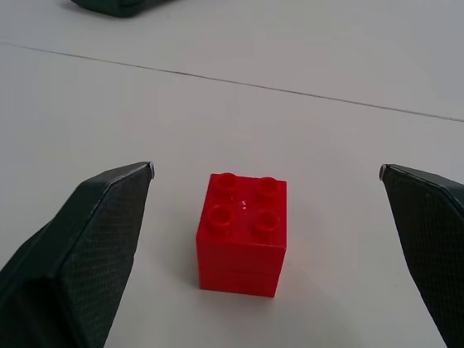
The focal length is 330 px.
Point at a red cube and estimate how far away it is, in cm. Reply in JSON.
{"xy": [242, 234], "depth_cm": 11.3}
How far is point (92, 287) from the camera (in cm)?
6.2
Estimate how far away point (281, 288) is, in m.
0.130
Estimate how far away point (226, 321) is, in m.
0.119
